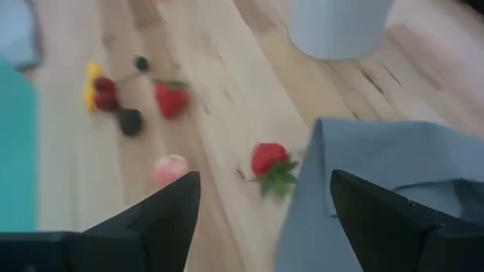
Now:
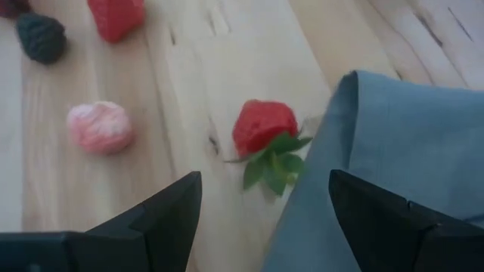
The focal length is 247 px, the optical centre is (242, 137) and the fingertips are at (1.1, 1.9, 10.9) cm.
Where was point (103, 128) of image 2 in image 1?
[175, 170]
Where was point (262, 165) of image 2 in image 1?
[269, 181]
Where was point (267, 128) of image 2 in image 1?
[269, 159]
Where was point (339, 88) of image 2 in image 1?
[314, 128]
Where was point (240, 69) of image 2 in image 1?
[250, 124]
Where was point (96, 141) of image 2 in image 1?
[172, 178]
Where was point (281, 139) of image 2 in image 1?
[278, 164]
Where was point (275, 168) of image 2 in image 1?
[278, 182]
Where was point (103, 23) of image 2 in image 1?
[165, 108]
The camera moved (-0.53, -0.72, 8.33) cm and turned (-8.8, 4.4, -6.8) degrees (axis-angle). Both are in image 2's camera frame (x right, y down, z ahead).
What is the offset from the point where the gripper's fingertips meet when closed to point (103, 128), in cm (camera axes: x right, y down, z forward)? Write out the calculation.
Same point in image 1: (175, 170)
Lens distortion: small
With the camera's turn undone = (175, 170) rotated by (8.8, -4.4, 6.8) degrees = (153, 123)
Disparity in x = 153 − 103 = 50 px
Pixels from centre = 153 − 242 = -89 px
Depth = (focal length × move right − pixels from centre × move ahead) ÷ disparity = (247 × (-0.53) − (-89) × 8.33) ÷ 50 = (-130.91 − (-741.37)) ÷ 50 = 610.46 ÷ 50 = 12.2 cm
Right of the camera = (x − centre x) × depth ÷ focal length = (103 − 242) × 12.2 ÷ 247 = -6.9 cm
Down from the camera = (y − centre y) × depth ÷ focal length = (128 − 137) × 12.2 ÷ 247 = -0.4 cm
From the fingertips = (right, down, depth) − fingertips = (-6.9, -0.4, 12.2) − (1.1, 1.9, 10.9) = (-8.0, -2.3, 1.3) cm
Is that point where the fingertips would close? no
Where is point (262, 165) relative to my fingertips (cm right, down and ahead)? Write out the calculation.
Same point in image 1: (269, 181)
Lens distortion: small
With the camera's turn undone = (269, 181) rotated by (8.8, -4.4, 6.8) degrees = (247, 144)
Disparity in y = 144 − 165 = -21 px
Pixels from centre = 144 − 137 = 7 px
Depth = (focal length × move down − pixels from centre × move ahead) ÷ disparity = (247 × (-0.72) − 7 × 8.33) ÷ (-21) = (-177.84 − 58.31) ÷ (-21) = -236.15 ÷ (-21) = 11.2 cm
Right of the camera = (x − centre x) × depth ÷ focal length = (262 − 242) × 11.2 ÷ 247 = 0.9 cm
Down from the camera = (y − centre y) × depth ÷ focal length = (165 − 137) × 11.2 ÷ 247 = 1.3 cm
From the fingertips = (right, down, depth) − fingertips = (0.9, 1.3, 11.2) − (1.1, 1.9, 10.9) = (-0.2, -0.6, 0.3) cm
Is that point where the fingertips would close? yes
